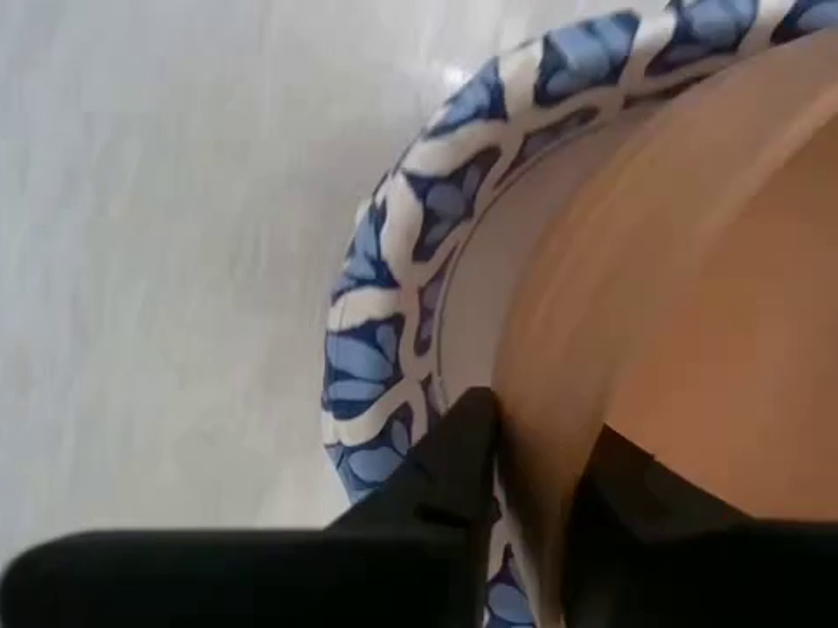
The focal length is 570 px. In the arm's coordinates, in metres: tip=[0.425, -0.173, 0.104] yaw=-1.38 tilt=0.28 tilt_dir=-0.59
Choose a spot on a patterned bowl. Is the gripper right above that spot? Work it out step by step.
Patterned bowl: at (379, 349)
Going straight down, the gripper lands at: (454, 352)
Offset right in the image ≈ -0.023 m
Offset up in the image ≈ 0.011 m
Image right, in the arm's axes = (cos(yaw), sin(yaw)) = (cos(-1.38), sin(-1.38)) = (0.190, -0.982)
Image up, in the arm's axes = (-sin(yaw), cos(yaw)) = (0.982, 0.190)
Move = offset right * image right + offset up * image up = -0.023 * (0.190, -0.982) + 0.011 * (0.982, 0.190) = (0.006, 0.025) m
Target = tip + move = (0.425, -0.173) + (0.006, 0.025) = (0.431, -0.148) m
Distance to move = sqrt(0.006^2 + 0.025^2) = 0.026 m
Lined up (within 0.02 m)? 0.026 >= 0.02, so no
